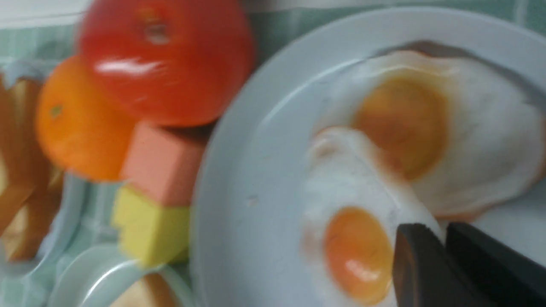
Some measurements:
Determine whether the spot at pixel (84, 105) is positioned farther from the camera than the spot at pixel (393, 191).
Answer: yes
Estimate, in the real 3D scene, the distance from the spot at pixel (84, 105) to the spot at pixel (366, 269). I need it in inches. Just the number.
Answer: 6.6
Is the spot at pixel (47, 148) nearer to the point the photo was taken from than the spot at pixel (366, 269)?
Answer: no
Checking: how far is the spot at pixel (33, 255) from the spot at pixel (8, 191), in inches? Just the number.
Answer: 3.4
